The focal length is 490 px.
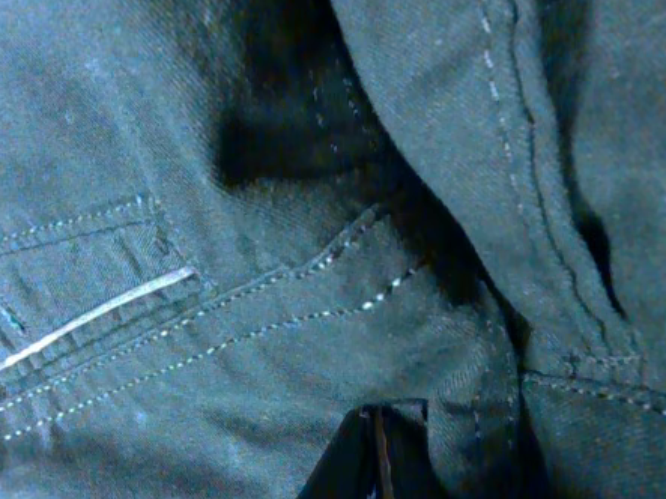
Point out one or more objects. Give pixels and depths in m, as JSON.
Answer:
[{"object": "stitched black cloth", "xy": [200, 331], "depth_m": 0.114}]

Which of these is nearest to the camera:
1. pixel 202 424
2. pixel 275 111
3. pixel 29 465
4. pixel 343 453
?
pixel 343 453

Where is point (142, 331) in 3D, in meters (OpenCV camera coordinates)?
(-0.047, 0.020, 0.125)

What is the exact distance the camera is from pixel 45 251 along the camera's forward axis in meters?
0.137

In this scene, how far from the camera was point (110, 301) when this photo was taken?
12.9cm

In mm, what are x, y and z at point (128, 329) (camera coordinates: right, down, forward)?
(-51, 20, 127)

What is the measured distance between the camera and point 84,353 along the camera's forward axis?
137 mm

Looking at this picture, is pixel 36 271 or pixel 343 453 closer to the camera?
pixel 343 453

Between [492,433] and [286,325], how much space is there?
4.5cm

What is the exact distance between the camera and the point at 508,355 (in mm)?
79

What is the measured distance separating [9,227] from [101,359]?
0.047 m

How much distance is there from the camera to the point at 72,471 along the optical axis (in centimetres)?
14.6

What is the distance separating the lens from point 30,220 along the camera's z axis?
0.458 feet

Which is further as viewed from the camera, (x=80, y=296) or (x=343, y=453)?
(x=80, y=296)

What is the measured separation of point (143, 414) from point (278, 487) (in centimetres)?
4.3

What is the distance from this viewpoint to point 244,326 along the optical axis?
10.7 centimetres

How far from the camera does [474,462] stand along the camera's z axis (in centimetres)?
7.6

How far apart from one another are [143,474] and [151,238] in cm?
6.6
